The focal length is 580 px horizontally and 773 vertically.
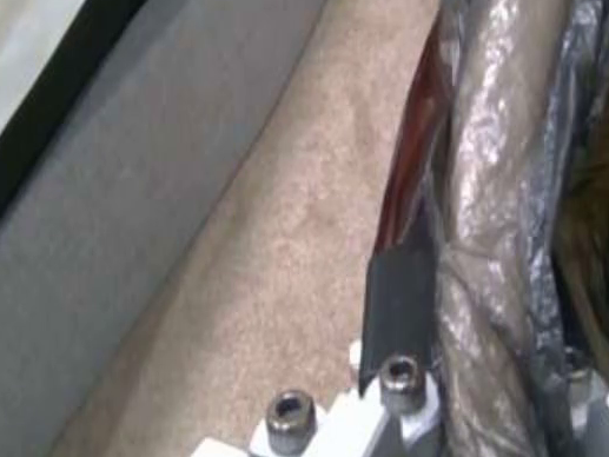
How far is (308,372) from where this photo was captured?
1.853ft

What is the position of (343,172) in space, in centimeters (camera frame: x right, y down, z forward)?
(4.7, -4.9, 66.9)

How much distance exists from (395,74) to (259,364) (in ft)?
1.047

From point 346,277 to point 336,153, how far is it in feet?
0.441

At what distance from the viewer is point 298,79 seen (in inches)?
29.57

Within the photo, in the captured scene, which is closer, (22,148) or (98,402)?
(22,148)

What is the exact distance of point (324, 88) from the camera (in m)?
0.738

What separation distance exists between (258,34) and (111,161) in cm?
21.8

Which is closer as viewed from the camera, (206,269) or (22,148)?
(22,148)

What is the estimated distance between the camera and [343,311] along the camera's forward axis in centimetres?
58.5

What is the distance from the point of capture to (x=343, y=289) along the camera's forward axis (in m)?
0.596

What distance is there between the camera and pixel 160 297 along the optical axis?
2.101 feet

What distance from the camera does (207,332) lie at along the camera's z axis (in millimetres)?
613

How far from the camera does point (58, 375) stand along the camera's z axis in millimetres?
556

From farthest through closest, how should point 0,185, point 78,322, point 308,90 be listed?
point 308,90
point 78,322
point 0,185

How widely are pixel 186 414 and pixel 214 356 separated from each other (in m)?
0.049

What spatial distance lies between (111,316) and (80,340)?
0.112 ft

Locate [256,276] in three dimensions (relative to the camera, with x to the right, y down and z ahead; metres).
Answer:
(-0.049, 0.038, 0.632)

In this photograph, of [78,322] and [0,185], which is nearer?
[0,185]

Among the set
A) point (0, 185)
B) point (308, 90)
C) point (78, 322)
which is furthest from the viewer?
point (308, 90)

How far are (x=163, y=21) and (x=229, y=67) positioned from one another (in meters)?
0.102

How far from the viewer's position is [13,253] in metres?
0.477

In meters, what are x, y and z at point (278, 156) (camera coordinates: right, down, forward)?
(-0.028, -0.065, 0.699)
